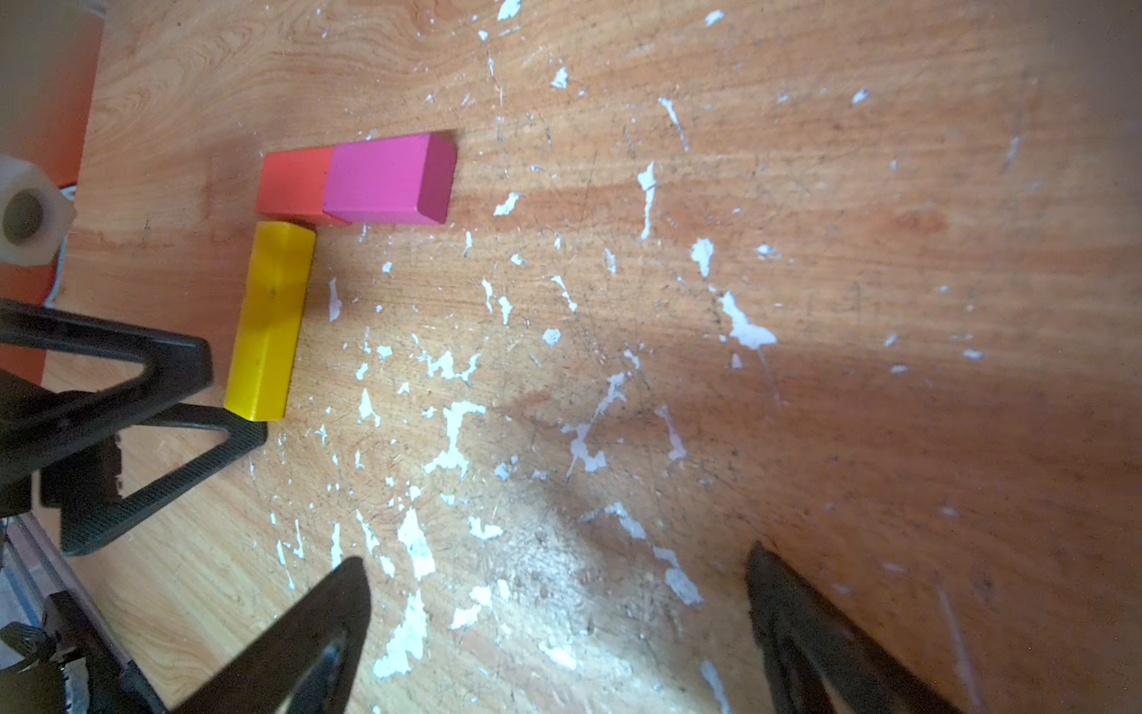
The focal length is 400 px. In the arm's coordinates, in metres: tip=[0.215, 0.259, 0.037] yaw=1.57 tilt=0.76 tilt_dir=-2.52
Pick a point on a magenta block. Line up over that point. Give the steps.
Magenta block: pixel (390, 177)
Spot straight below the gripper: (605, 546)
Gap right in the image ≈ -0.083 m
Gap up in the image ≈ 0.121 m
Image right, in the arm's axes = (cos(yaw), sin(yaw)) = (cos(1.57), sin(1.57)) = (0.001, 1.000)
Image up, in the arm's axes = (-sin(yaw), cos(yaw)) = (-1.000, 0.001)
Move = gap right × image right + gap up × image up = -0.083 × (0.001, 1.000) + 0.121 × (-1.000, 0.001) = (-0.121, -0.083) m
Target = tip + move = (0.215, 0.259) + (-0.121, -0.083) = (0.094, 0.176) m
Distance to move = √((-0.121)² + (-0.083)²) = 0.147 m
Already lined up (within 0.02 m)? 0.147 ≥ 0.02, so no
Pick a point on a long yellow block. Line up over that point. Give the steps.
Long yellow block: pixel (275, 278)
Spot straight below the gripper: (605, 546)
Gap right in the image ≈ -0.165 m
Gap up in the image ≈ 0.093 m
Image right, in the arm's axes = (cos(yaw), sin(yaw)) = (cos(1.57), sin(1.57)) = (0.001, 1.000)
Image up, in the arm's axes = (-sin(yaw), cos(yaw)) = (-1.000, 0.001)
Move = gap right × image right + gap up × image up = -0.165 × (0.001, 1.000) + 0.093 × (-1.000, 0.001) = (-0.093, -0.165) m
Target = tip + move = (0.215, 0.259) + (-0.093, -0.165) = (0.122, 0.094) m
Distance to move = √((-0.093)² + (-0.165)²) = 0.189 m
Already lined up (within 0.02 m)? 0.189 ≥ 0.02, so no
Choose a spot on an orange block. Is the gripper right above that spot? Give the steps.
Orange block: pixel (295, 172)
Spot straight below the gripper: (605, 546)
Gap right in the image ≈ -0.153 m
Gap up in the image ≈ 0.141 m
Image right, in the arm's axes = (cos(yaw), sin(yaw)) = (cos(1.57), sin(1.57)) = (0.001, 1.000)
Image up, in the arm's axes = (-sin(yaw), cos(yaw)) = (-1.000, 0.001)
Move = gap right × image right + gap up × image up = -0.153 × (0.001, 1.000) + 0.141 × (-1.000, 0.001) = (-0.141, -0.153) m
Target = tip + move = (0.215, 0.259) + (-0.141, -0.153) = (0.074, 0.106) m
Distance to move = √((-0.141)² + (-0.153)²) = 0.208 m
Lined up (within 0.02 m)? 0.208 ≥ 0.02, so no
